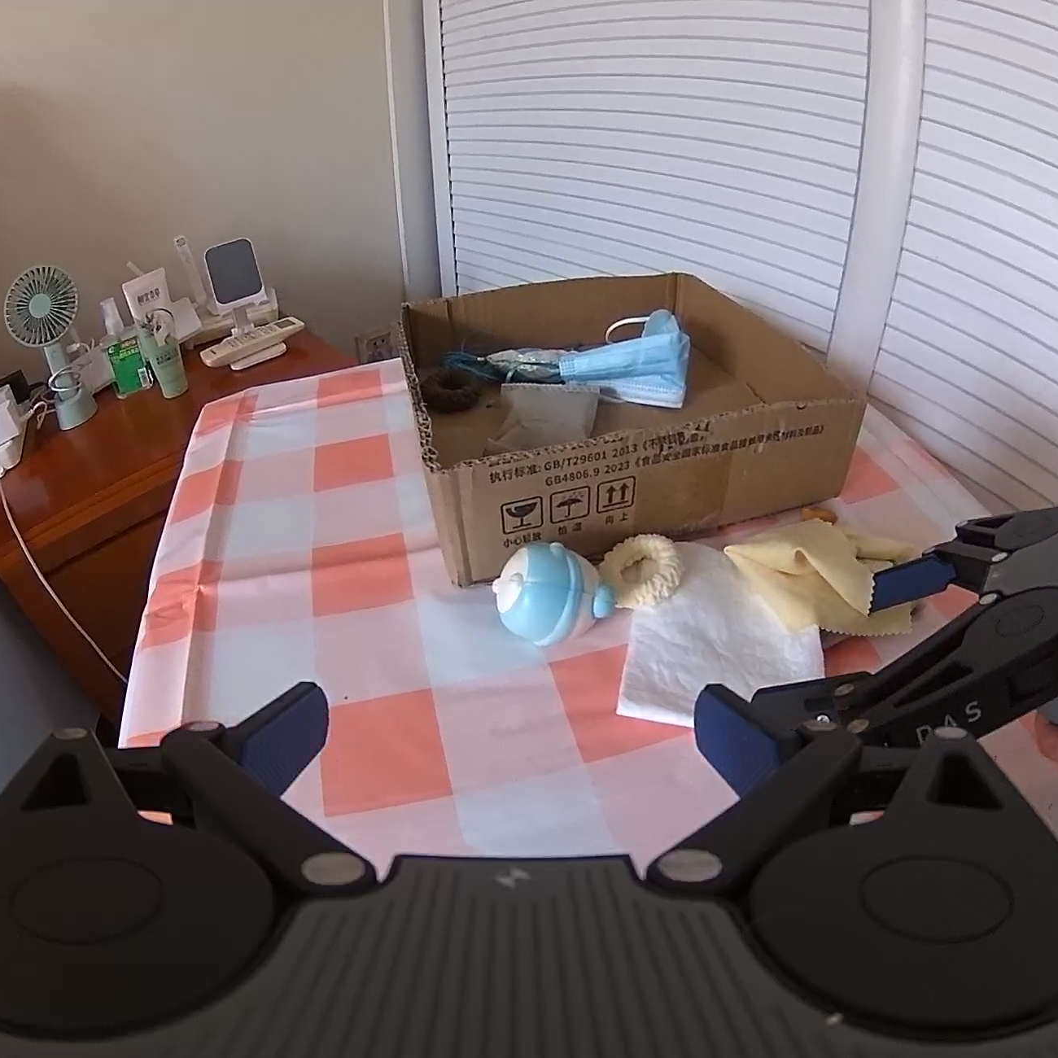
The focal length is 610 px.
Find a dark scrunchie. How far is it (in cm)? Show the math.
Pixel: (448, 387)
Endpoints: (420, 392), (481, 387)
Span in pixels = √((481 − 420)² + (392 − 387)²) = 61 px
Real span ≈ 4.2 cm
Depth = focal length × real span / span in pixels = 610 × 4.2 / 61 = 42.0 cm
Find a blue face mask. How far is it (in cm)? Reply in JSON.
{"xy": [642, 369], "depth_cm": 38.2}
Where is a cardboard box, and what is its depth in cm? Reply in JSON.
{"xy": [764, 431], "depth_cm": 28.9}
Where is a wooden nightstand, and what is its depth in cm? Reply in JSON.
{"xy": [91, 490], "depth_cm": 49.3}
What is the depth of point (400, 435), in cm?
42.2
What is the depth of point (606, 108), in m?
0.586
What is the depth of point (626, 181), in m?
0.627
